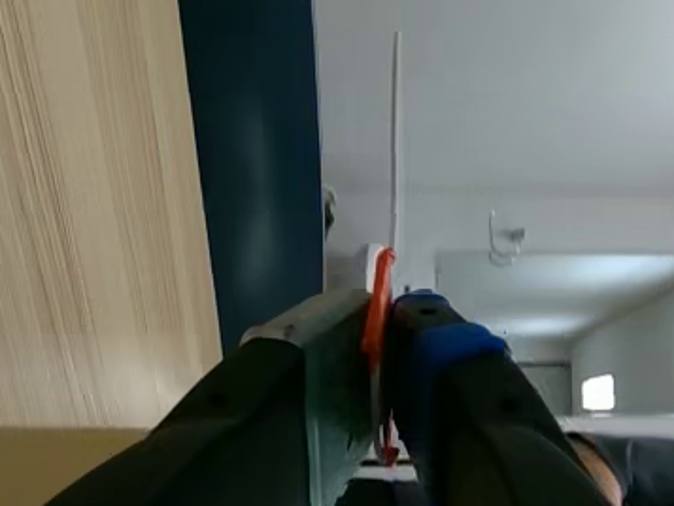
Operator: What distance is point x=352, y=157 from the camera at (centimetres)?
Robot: About 257.2 cm
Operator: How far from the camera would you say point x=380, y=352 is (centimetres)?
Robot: About 11.5 cm
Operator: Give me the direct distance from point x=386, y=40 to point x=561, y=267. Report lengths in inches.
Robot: About 52.6 in
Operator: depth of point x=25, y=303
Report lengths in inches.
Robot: About 13.1 in
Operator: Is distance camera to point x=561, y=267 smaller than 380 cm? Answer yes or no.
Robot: Yes
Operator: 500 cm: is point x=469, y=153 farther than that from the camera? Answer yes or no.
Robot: No
